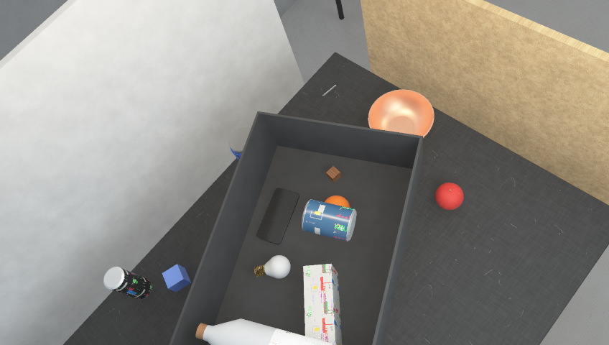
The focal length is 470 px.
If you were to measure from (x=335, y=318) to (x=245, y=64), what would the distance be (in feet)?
2.833

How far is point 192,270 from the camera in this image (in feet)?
3.914

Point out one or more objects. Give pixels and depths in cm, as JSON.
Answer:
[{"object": "block", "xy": [176, 277], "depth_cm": 114.6}, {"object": "can", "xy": [127, 283], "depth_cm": 109.5}, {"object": "bowl", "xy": [402, 113], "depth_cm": 124.6}]

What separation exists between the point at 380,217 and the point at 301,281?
24.4 centimetres

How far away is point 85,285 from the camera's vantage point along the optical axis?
4.925 ft

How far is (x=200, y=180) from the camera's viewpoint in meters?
1.656

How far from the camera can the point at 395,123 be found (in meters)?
1.238

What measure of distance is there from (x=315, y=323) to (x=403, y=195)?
381mm

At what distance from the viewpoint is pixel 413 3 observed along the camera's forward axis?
120.4cm

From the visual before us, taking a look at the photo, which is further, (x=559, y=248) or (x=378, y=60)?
(x=378, y=60)

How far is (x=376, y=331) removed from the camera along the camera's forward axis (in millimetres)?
875

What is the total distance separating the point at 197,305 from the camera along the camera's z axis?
1021 mm

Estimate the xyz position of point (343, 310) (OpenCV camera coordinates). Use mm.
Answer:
(89, 315, 1067)

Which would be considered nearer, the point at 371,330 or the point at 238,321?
the point at 238,321

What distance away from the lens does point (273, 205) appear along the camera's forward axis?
3.961ft

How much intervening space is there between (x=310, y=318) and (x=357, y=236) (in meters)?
0.242

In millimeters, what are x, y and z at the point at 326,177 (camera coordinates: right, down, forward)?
(57, 12, 1218)
